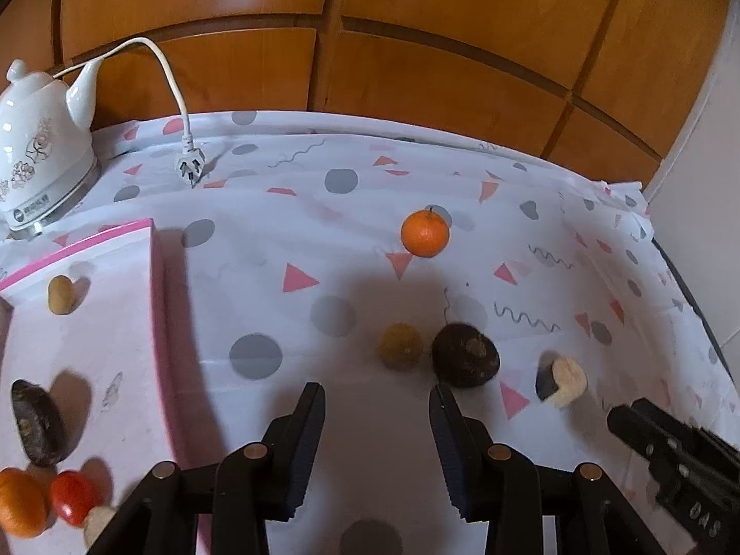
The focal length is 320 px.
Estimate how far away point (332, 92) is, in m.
0.331
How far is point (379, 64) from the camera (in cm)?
30.9
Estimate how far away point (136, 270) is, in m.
0.180
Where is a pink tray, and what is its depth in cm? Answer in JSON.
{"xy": [113, 326], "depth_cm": 15.3}
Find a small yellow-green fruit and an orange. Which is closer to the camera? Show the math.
Small yellow-green fruit: pixel (400, 346), depth ≈ 17.6 cm
Orange: pixel (426, 232), depth ≈ 24.0 cm
Comparison: 17.6 < 24.0
Closer to the camera: small yellow-green fruit
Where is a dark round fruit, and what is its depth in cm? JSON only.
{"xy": [465, 355], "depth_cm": 18.2}
